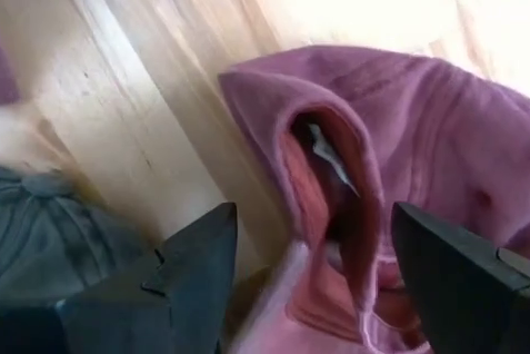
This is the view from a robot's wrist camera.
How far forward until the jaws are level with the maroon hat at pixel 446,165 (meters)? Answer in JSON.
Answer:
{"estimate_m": 0.062}
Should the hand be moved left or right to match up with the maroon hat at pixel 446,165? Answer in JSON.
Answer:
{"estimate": "right"}
